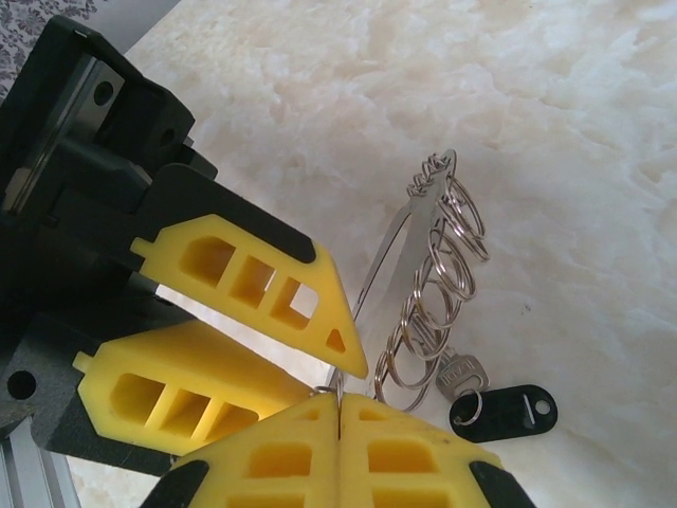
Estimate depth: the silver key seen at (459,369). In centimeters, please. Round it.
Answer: About 21 centimeters
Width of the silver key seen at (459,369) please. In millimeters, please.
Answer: About 24 millimeters
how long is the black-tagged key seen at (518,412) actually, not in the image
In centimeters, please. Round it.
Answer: About 5 centimeters
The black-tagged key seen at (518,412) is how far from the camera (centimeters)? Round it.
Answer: About 19 centimeters
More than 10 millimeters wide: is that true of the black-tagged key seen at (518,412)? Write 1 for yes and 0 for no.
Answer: 1
